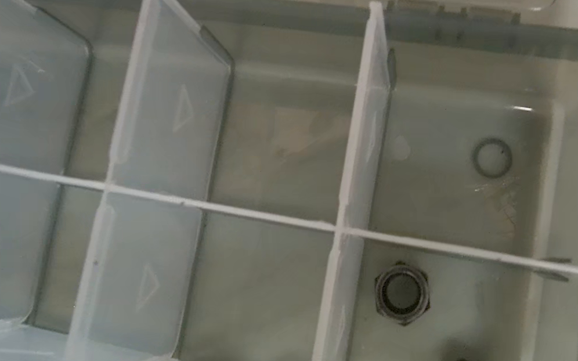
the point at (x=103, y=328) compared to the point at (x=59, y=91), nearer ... The point at (x=103, y=328).
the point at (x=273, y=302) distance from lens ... 6.5 in.
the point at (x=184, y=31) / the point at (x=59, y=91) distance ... 3.1 in.
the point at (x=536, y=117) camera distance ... 5.6 in.
